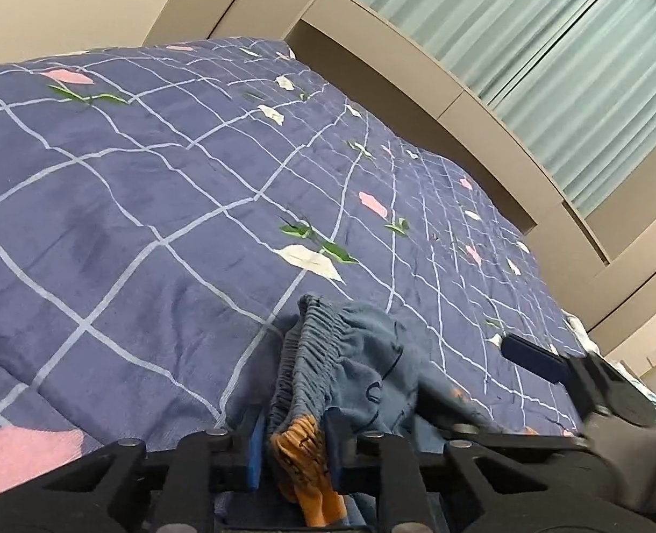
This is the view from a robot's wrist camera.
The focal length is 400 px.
- the surface at (450, 282) or the surface at (505, 64) nearer to camera
- The surface at (450, 282).
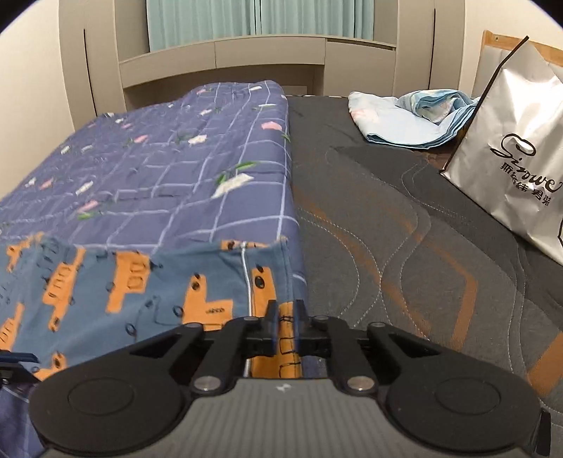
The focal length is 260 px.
- the surface at (111, 102) or the surface at (339, 279) nearer to camera
- The surface at (339, 279).
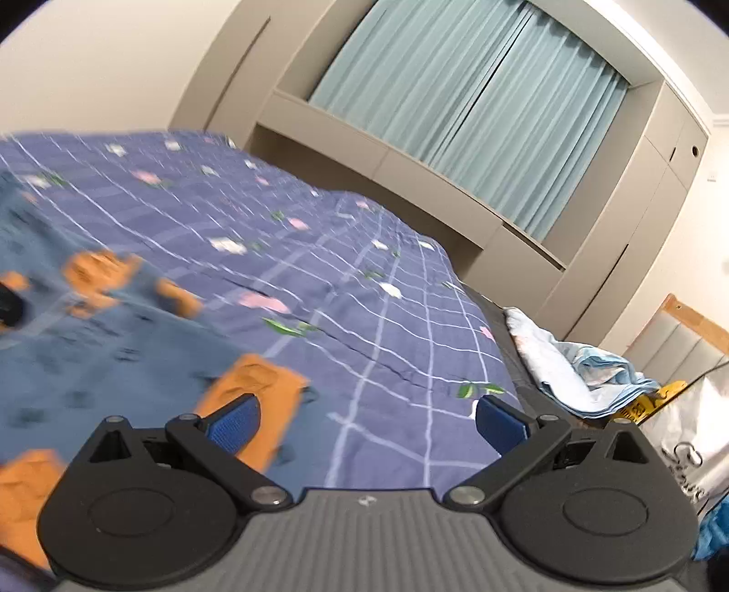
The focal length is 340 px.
- the surface at (121, 166) or the surface at (322, 85) nearer to camera
- The surface at (121, 166).
